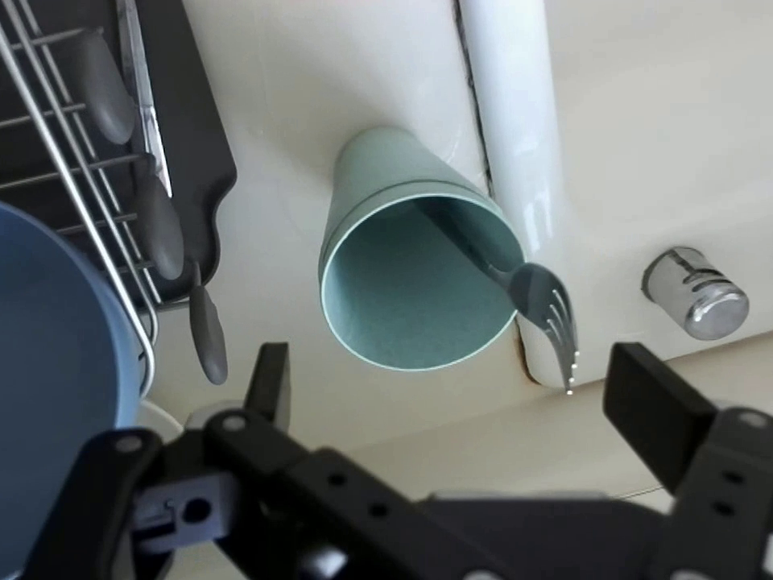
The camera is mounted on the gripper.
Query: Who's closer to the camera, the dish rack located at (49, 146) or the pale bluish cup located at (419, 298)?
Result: the dish rack
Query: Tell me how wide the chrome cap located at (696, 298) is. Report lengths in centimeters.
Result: 4.0cm
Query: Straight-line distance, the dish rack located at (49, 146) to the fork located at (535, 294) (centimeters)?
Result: 20.1cm
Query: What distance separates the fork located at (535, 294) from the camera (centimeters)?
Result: 24.0cm
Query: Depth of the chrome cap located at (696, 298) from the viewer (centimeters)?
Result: 37.2cm
